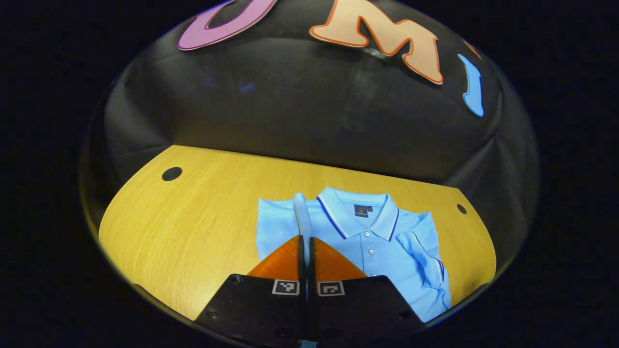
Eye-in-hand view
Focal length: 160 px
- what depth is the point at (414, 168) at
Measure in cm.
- Looks like 36.4 cm.
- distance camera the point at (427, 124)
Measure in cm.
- It's 27.3 cm away.
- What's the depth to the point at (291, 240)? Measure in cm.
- 13.2 cm, roughly.
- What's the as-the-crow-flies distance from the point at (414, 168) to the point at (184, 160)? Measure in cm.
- Close to 59.6 cm.
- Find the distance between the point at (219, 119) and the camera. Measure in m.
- Estimated at 0.266 m.
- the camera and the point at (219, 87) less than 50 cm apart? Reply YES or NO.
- YES
